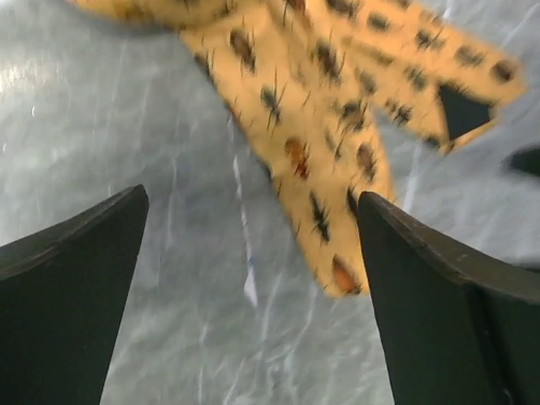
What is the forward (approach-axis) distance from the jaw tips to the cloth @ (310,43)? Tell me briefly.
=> I'd say 105 millimetres.
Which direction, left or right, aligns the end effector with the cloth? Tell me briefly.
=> Easy: right.
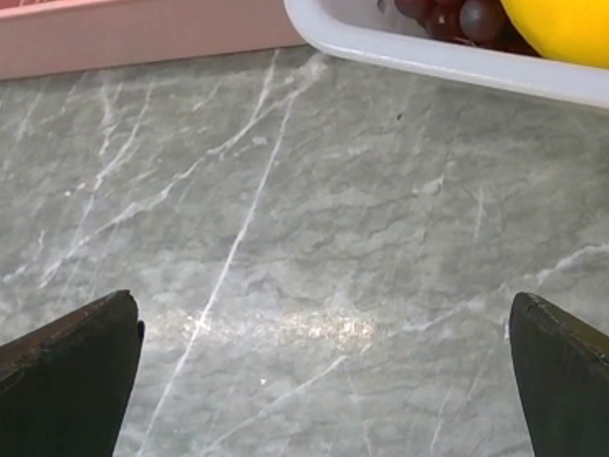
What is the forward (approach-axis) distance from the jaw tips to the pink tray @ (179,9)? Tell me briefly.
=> I'd say 222 millimetres.
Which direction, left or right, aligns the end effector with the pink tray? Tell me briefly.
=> Easy: left.
